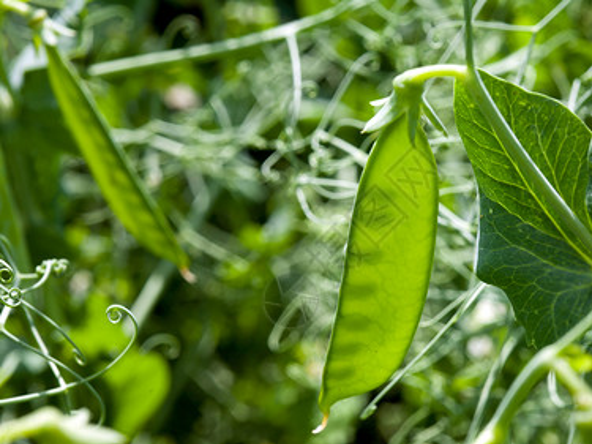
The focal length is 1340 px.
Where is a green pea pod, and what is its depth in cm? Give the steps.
Location: (382, 264)
Opposite edges: (319, 428), (404, 116)
Span in the image = sqrt((404 - 319)^2 + (428 - 116)^2) = 323 px
True span: about 7.3 cm
Depth = focal length * true span / span in the image = 1340 * 7.3 / 323 = 30.3 cm
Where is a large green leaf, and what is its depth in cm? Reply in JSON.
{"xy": [547, 252], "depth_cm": 30.9}
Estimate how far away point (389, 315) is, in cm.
30.4
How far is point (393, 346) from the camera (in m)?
0.306
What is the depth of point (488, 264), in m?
0.308
